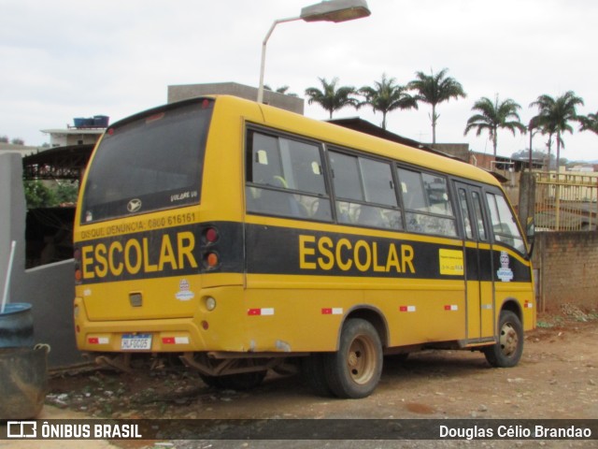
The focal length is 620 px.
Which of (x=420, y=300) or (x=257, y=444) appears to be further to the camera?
(x=420, y=300)

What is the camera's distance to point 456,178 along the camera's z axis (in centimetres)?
878

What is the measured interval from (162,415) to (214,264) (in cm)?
192

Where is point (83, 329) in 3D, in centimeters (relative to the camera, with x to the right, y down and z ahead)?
(-213, 104, 615)

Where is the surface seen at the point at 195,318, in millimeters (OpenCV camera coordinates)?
(-866, 788, 5227)

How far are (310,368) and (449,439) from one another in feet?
5.68

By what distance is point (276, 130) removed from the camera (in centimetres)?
594

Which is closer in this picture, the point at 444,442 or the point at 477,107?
the point at 444,442

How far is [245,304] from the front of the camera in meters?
5.28

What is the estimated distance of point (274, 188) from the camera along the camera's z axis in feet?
18.9

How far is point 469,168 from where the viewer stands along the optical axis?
9.29 metres

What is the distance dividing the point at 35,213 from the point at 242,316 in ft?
38.1

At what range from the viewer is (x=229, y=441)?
5.18 metres

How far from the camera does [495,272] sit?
925 cm

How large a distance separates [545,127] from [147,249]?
4965 cm

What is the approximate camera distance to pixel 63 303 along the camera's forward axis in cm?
797

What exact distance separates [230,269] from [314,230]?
1173mm

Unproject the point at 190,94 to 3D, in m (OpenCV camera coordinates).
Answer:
(-3.28, -3.90, 18.78)

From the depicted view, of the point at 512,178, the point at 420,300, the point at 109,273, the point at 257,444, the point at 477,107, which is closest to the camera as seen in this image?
the point at 257,444

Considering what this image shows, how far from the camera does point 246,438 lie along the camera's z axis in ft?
17.3

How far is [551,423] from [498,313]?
3.61 meters

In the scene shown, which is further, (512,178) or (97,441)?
(512,178)

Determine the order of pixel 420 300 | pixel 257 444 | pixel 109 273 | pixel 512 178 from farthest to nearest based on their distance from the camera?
1. pixel 512 178
2. pixel 420 300
3. pixel 109 273
4. pixel 257 444
